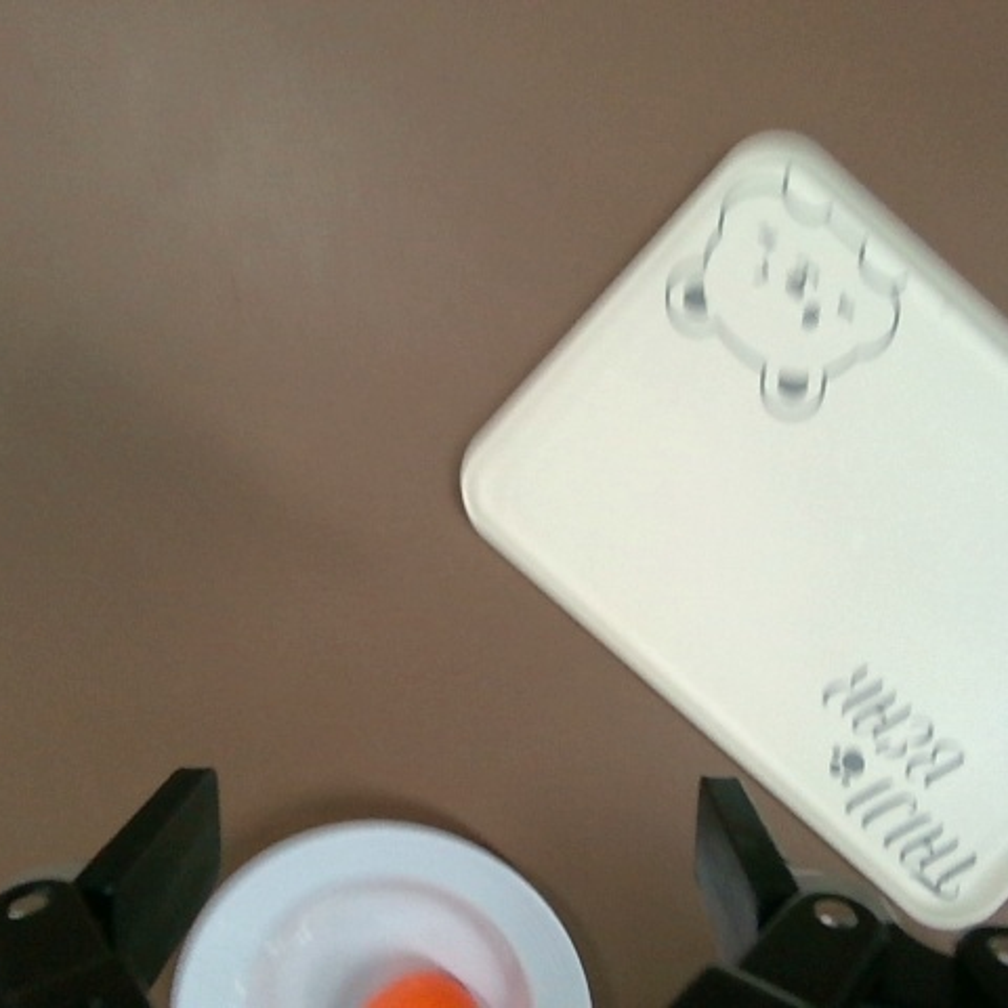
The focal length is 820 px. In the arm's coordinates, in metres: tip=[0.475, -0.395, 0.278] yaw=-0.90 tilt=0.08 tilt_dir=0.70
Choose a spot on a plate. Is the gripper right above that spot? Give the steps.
Plate: at (284, 912)
Spot straight below the gripper: (495, 622)
Gap right in the picture: about -0.117 m
Gap up in the picture: about -0.154 m
Picture right, in the arm's axes = (cos(yaw), sin(yaw)) = (cos(-0.90), sin(-0.90)) = (0.622, -0.783)
Picture up, in the arm's axes = (-sin(yaw), cos(yaw)) = (0.783, 0.622)
Move = gap right * picture right + gap up * picture up = -0.117 * (0.622, -0.783) + (-0.154) * (0.783, 0.622) = (-0.193, -0.004) m
New position = tip + move = (0.475, -0.395) + (-0.193, -0.004) = (0.282, -0.399) m
Distance to move = sqrt((-0.193)^2 + (-0.004)^2) = 0.193 m
Lined up (within 0.02 m)? 0.193 >= 0.02, so no
